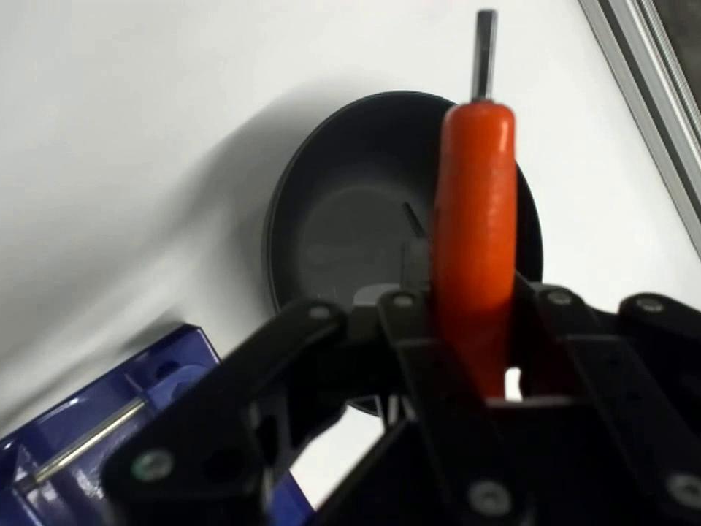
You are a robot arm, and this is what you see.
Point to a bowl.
x=350, y=233

